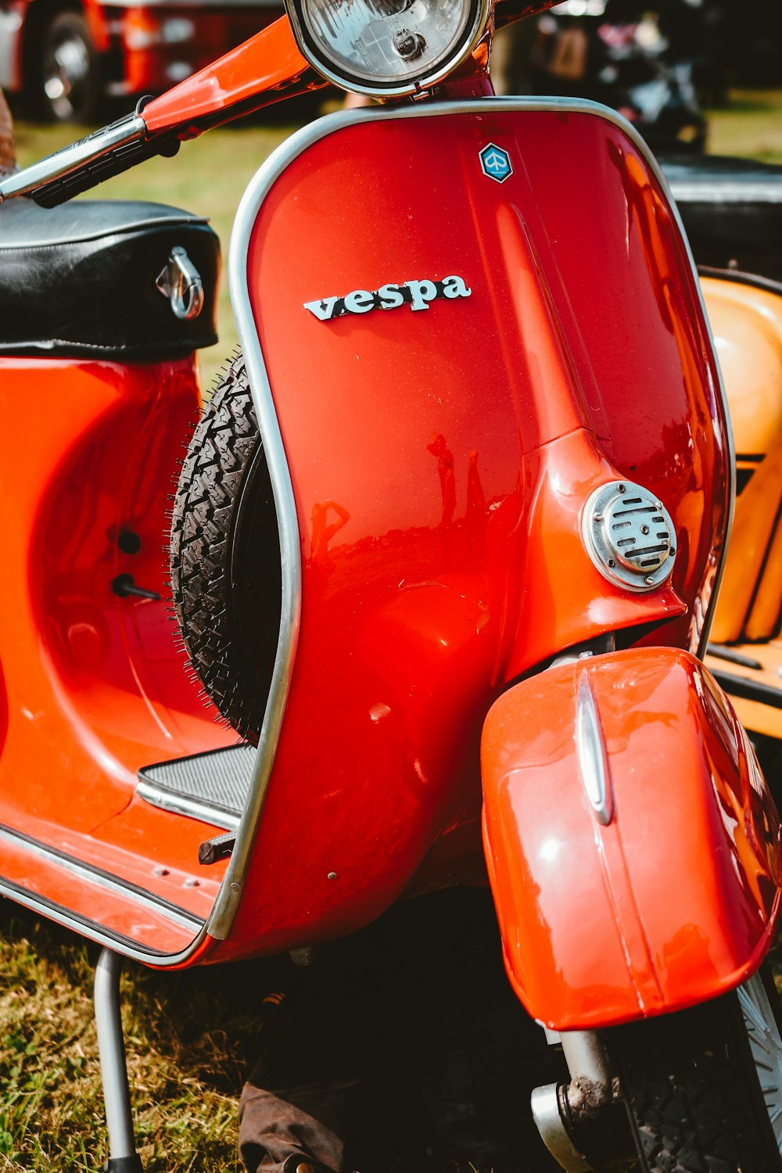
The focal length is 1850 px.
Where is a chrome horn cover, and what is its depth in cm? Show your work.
Location: (629, 535)
Opposite edges: (605, 485), (653, 589)
Size in the image = √((653 − 605)² + (589 − 485)²) = 115 px
Physical size ≈ 8.8 cm
Depth = focal length × physical size / size in the image = 1850 × 8.8 / 115 = 141.6 cm
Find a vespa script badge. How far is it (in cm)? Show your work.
Location: (389, 298)
Opposite edges: (305, 309), (468, 286)
Size in the image = √((468 − 305)² + (309 − 286)²) = 165 px
Physical size ≈ 12.9 cm
Depth = focal length × physical size / size in the image = 1850 × 12.9 / 165 = 144.6 cm
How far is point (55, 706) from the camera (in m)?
1.869
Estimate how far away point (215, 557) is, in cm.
152.2
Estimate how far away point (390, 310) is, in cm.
144.9
